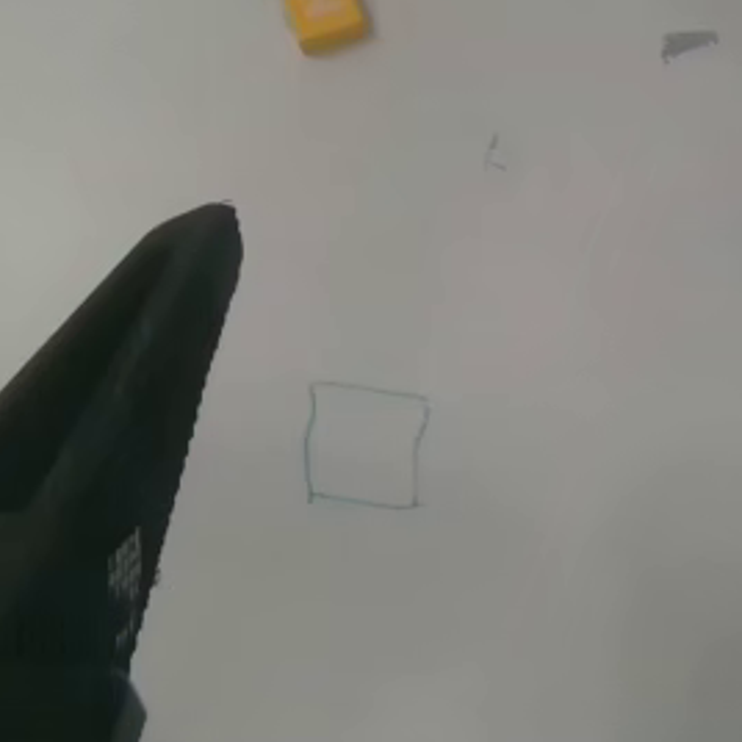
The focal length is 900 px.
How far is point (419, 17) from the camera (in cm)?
40.9
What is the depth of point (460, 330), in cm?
39.0
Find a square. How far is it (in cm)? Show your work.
Position in the image: (369, 422)
Opposite edges: (305, 439), (418, 451)
Apparent size = sqrt((418 - 305)^2 + (451 - 439)^2) = 114 px
Real size ≈ 4.8 cm
Depth = focal length * real size / apparent size = 900 * 4.8 / 114 = 37.9 cm
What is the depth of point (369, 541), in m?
0.374
